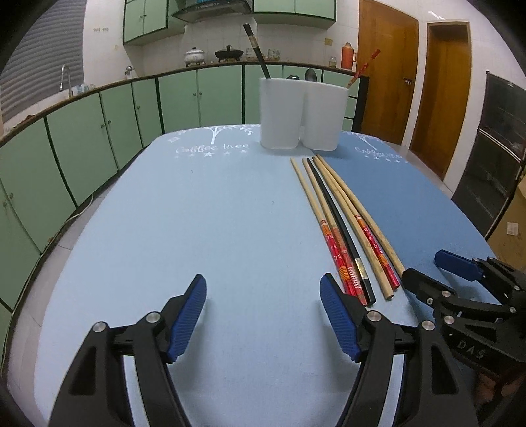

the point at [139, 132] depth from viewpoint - 58 inches
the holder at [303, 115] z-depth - 12 inches
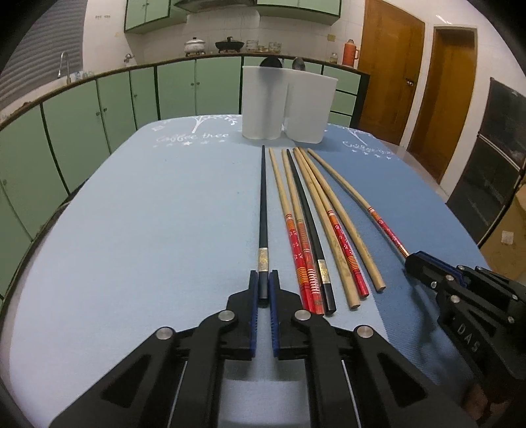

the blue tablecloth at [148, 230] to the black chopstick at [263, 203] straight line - 4 inches
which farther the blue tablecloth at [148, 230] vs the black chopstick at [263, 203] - the black chopstick
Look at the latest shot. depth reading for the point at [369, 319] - 4 inches
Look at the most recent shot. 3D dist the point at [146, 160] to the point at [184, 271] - 8 inches
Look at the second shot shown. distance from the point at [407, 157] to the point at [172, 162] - 103 inches
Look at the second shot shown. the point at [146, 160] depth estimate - 10 inches
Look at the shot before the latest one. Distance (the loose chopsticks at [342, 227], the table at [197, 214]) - 6 inches
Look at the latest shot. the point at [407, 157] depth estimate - 75 inches
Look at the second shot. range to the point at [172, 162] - 9 inches
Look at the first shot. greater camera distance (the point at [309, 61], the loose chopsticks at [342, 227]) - the point at [309, 61]
